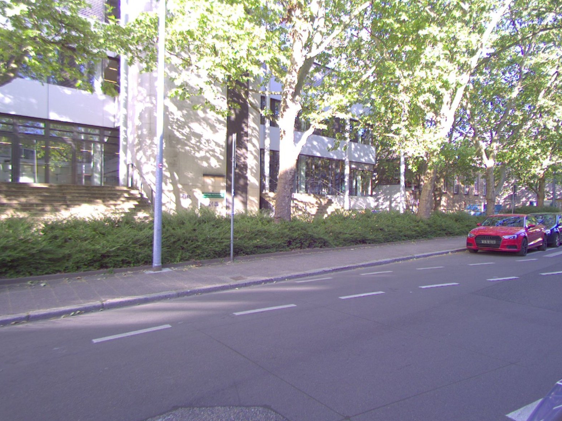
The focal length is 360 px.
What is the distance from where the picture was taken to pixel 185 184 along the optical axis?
17.1 metres

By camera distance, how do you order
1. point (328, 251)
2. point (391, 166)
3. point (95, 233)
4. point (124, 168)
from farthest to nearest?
1. point (391, 166)
2. point (124, 168)
3. point (328, 251)
4. point (95, 233)

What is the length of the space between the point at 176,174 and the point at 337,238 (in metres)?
8.51

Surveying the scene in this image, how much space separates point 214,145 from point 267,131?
4.41 m

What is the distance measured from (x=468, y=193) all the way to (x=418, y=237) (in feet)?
147

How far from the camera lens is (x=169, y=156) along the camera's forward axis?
54.4 feet

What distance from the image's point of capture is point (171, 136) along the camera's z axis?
16.6 m

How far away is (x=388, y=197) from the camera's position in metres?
43.9

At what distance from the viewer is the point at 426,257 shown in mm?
11516

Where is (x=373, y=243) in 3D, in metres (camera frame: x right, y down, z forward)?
(3.44, 1.21, 13.38)

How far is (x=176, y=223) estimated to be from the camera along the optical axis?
9.40m

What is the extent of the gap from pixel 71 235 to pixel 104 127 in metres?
13.6

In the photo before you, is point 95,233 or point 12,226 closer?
point 12,226

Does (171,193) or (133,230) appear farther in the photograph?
(171,193)

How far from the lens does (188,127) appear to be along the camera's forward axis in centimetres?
1712

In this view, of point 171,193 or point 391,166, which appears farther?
point 391,166

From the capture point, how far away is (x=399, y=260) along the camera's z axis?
10843 millimetres

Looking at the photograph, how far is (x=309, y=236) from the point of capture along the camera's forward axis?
37.3 feet

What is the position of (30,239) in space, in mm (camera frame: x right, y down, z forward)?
(-4945, 553, 7055)

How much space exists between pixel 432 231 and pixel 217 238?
35.9 feet

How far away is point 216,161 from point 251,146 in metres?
2.34

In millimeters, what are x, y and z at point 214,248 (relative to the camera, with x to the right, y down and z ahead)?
(-1698, 931, 9138)

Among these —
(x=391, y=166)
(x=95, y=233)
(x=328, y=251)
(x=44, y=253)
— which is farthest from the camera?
(x=391, y=166)
